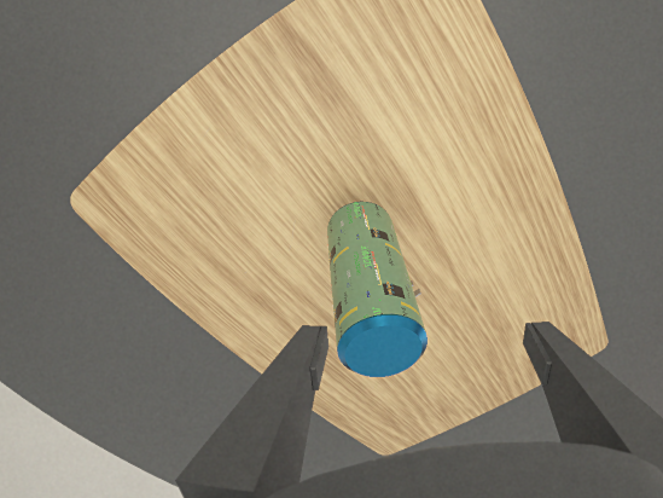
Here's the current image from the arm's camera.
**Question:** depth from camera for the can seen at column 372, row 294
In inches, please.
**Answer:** I'd estimate 9.7in.

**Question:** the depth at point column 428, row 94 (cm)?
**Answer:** Its depth is about 29.2cm.

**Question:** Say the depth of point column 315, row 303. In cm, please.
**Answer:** 39.9cm from the camera.

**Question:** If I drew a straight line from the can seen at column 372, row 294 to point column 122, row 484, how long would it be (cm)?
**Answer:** ~253.8cm

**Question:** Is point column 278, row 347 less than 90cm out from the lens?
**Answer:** yes

